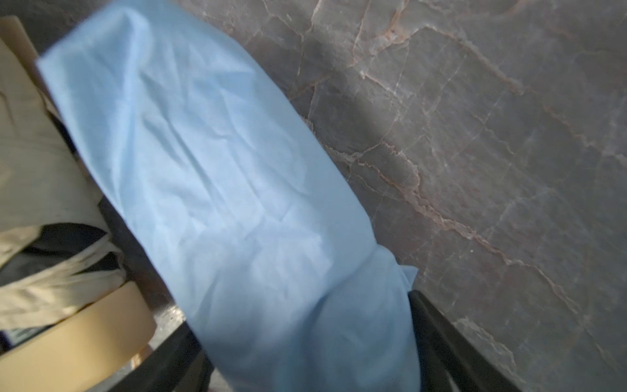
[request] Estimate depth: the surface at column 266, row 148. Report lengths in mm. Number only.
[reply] 61
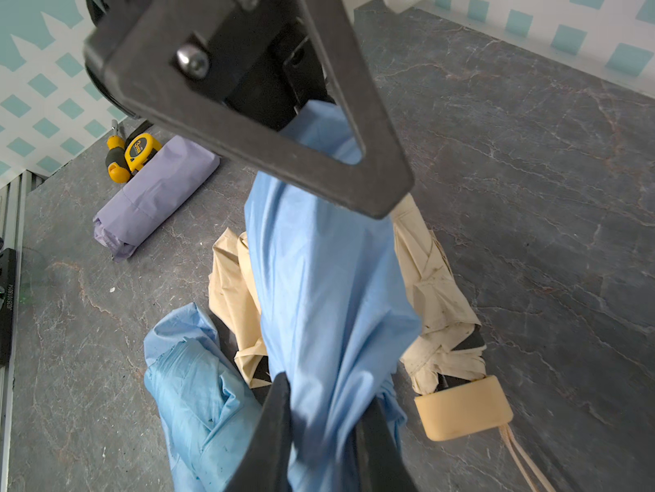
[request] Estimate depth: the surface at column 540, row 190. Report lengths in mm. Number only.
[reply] 255
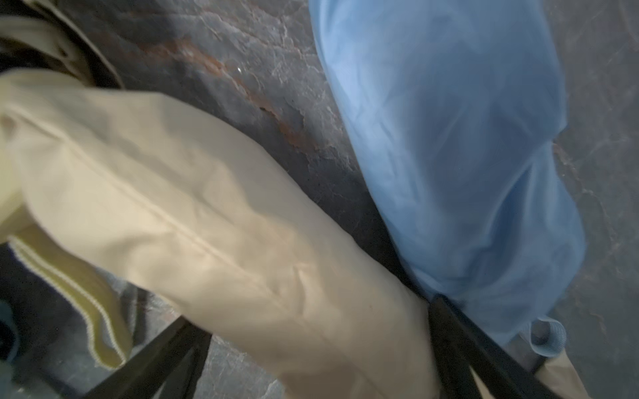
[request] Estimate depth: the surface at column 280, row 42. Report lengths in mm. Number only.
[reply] 103
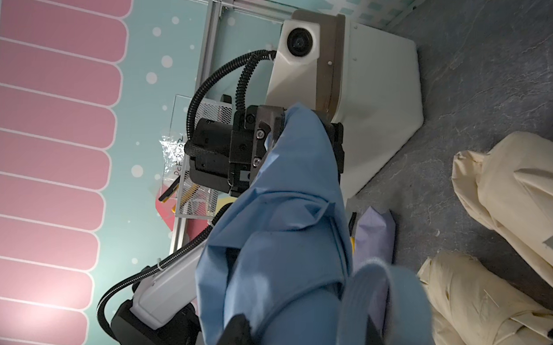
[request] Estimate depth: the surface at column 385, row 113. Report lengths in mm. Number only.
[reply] 425
